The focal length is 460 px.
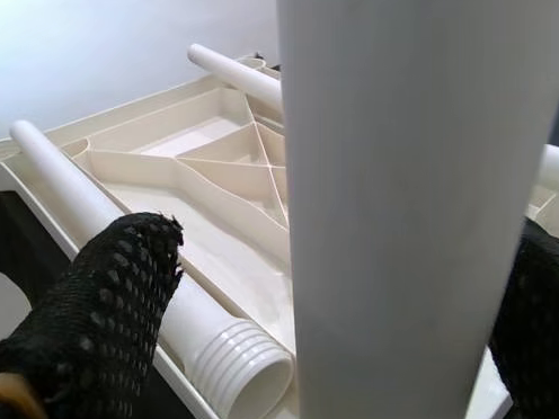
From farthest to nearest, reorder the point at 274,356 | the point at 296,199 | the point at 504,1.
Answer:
the point at 274,356 → the point at 296,199 → the point at 504,1

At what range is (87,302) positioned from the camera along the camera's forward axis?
62 mm

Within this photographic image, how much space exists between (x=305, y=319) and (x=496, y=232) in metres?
0.033

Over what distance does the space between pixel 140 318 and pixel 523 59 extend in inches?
2.52

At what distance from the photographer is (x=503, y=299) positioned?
0.249 feet

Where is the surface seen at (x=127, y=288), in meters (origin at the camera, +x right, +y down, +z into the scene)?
(-0.024, 0.012, 0.071)

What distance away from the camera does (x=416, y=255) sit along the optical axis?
0.060 m

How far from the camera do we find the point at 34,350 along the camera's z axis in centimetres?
5.3

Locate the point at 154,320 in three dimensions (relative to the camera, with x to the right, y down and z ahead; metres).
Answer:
(-0.022, 0.020, 0.082)

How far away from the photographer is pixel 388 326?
6.7 centimetres

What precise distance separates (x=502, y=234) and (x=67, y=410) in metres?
0.059

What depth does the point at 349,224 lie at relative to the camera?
0.061 meters

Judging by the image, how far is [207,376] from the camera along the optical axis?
208 millimetres

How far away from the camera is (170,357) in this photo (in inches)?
9.12

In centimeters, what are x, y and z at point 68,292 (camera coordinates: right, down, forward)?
(-2.9, 1.2, 6.3)

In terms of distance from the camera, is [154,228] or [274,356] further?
[274,356]

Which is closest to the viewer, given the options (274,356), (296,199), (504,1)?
(504,1)

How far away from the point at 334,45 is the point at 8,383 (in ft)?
0.171

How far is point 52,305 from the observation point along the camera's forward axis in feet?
0.201

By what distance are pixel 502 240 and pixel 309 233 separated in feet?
0.085

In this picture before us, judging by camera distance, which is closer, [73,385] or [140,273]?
[73,385]
